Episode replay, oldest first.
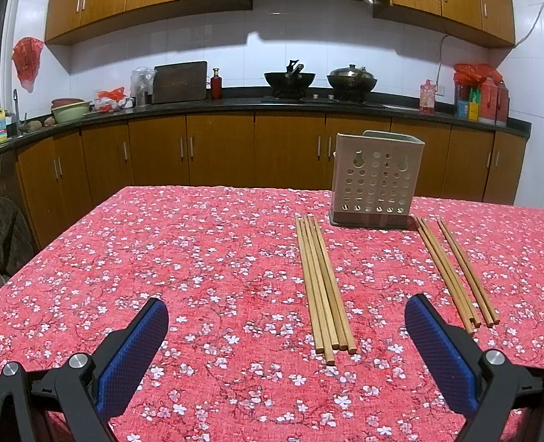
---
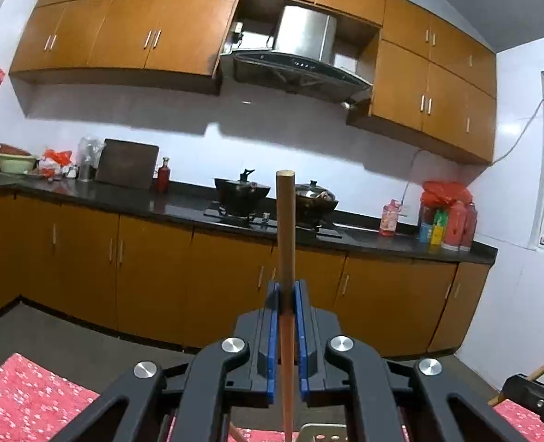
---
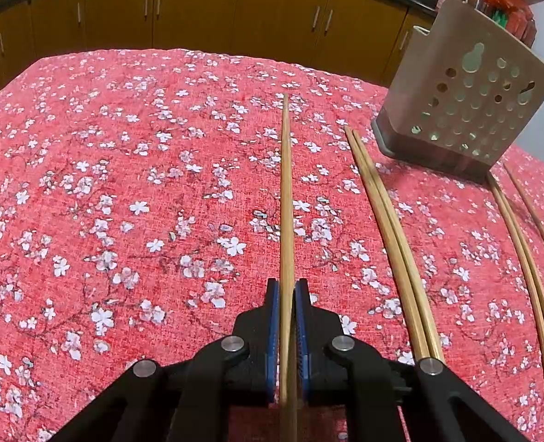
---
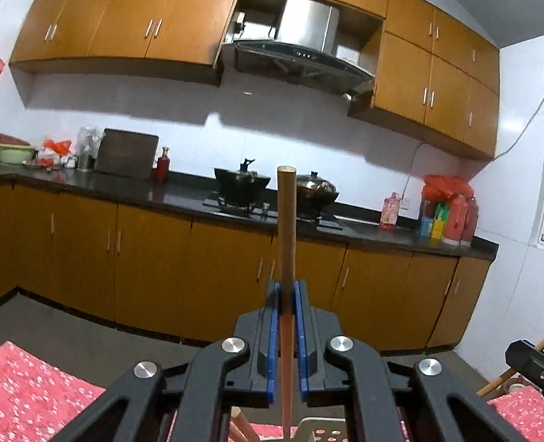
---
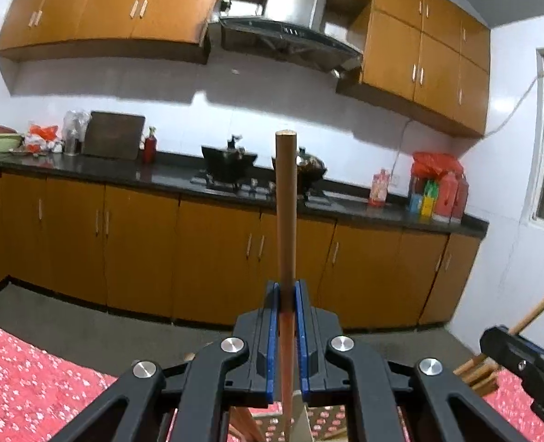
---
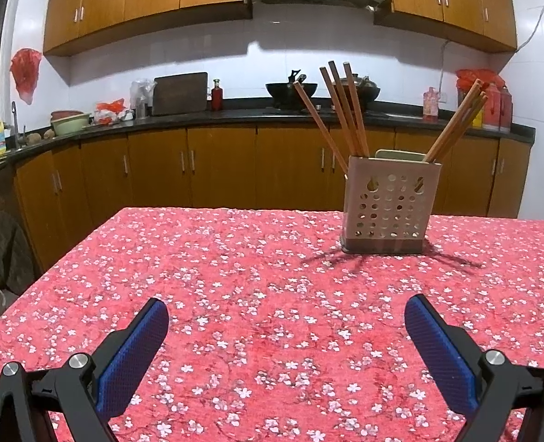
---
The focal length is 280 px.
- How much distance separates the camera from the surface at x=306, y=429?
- 0.168 m
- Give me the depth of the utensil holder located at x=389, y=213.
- 0.375 m
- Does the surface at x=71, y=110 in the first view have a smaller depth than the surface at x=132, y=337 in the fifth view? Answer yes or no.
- No
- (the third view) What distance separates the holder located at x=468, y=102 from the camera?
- 0.168 m
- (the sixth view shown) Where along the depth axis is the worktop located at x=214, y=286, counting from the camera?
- 0.335 m
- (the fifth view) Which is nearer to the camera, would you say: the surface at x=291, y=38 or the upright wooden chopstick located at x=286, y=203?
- The upright wooden chopstick located at x=286, y=203
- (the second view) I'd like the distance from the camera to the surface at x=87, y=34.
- 1.201 m
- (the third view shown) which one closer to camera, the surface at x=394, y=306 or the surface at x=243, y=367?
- The surface at x=243, y=367
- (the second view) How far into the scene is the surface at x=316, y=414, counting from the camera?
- 1.103 m
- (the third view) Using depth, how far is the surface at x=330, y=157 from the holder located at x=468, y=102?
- 0.123 m
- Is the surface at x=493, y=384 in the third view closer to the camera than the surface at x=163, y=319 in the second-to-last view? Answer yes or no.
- Yes
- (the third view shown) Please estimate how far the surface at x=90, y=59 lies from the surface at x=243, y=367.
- 0.372 m
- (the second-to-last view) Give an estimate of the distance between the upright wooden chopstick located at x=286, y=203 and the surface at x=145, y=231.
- 1.300 m
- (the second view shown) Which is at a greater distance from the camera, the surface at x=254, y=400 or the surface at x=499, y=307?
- The surface at x=499, y=307
